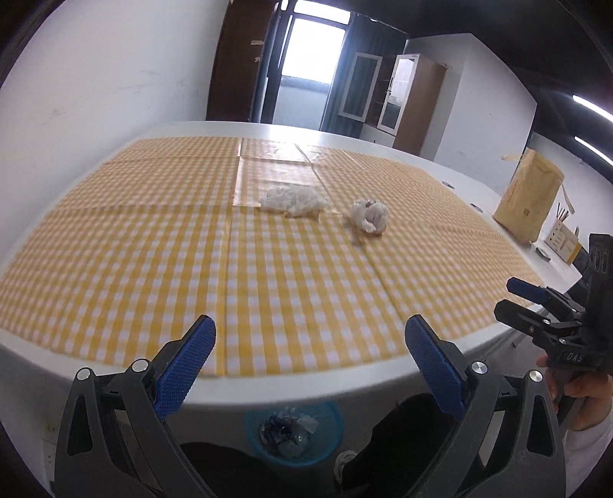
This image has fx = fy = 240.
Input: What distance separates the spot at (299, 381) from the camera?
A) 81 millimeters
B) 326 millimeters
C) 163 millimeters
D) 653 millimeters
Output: C
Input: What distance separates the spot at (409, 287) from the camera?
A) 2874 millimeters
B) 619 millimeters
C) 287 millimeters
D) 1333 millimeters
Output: C
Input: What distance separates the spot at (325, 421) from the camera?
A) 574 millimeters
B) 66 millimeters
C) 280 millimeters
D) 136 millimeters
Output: A
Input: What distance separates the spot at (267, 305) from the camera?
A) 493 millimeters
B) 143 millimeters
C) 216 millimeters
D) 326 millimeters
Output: C
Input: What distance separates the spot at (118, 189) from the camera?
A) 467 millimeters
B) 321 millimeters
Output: B
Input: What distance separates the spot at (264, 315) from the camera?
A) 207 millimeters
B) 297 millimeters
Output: A
